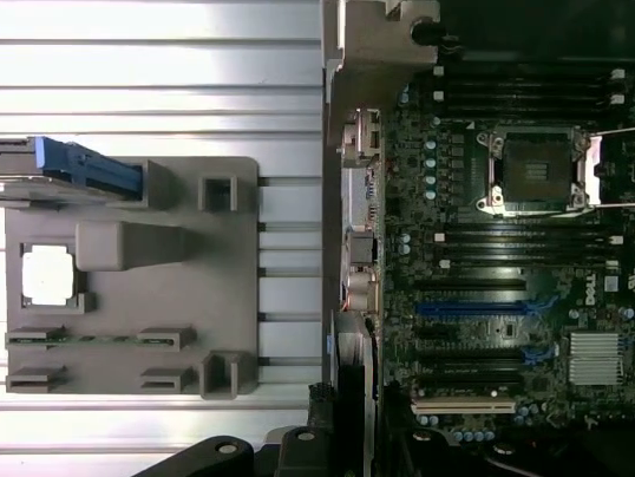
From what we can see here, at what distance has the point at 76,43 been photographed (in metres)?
0.419

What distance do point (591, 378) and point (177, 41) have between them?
462 mm

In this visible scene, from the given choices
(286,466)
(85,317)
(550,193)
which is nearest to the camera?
(286,466)

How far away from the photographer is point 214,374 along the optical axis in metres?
0.388

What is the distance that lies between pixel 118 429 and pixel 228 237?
0.201 m

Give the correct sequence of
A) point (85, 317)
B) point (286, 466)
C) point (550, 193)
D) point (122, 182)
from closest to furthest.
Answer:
point (286, 466), point (122, 182), point (550, 193), point (85, 317)

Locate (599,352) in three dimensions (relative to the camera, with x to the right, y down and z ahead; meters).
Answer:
(0.240, 0.097, 0.381)

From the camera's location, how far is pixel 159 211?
0.410 metres

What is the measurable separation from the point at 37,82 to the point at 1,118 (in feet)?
0.149

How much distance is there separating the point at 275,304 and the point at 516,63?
0.290m

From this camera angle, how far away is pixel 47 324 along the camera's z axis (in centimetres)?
41.0

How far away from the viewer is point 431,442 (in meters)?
0.101

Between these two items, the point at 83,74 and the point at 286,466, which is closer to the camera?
the point at 286,466

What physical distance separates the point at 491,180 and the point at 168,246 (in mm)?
269

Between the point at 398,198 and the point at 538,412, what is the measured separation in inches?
8.72

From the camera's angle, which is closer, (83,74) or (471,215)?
(471,215)

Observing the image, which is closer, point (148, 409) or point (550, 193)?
point (550, 193)

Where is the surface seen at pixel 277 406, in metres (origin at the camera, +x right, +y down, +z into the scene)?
(-0.035, 0.152, 0.413)

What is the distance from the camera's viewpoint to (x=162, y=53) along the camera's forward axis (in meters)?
0.416

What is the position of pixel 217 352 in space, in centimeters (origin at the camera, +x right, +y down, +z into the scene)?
(-8.7, 10.0, 40.7)

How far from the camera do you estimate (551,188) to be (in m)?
0.385

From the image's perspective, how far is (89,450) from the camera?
418 millimetres

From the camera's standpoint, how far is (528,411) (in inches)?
14.95
